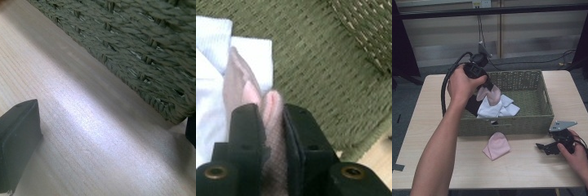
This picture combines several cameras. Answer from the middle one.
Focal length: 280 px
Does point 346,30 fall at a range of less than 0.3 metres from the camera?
No

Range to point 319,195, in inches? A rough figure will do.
3 inches, roughly.

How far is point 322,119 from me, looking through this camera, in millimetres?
Approximately 342 millimetres.

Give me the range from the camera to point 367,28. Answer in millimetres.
Estimated at 354 millimetres.

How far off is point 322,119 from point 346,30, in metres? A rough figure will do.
I get 0.12 metres.

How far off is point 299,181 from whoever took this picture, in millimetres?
Its depth is about 79 millimetres.

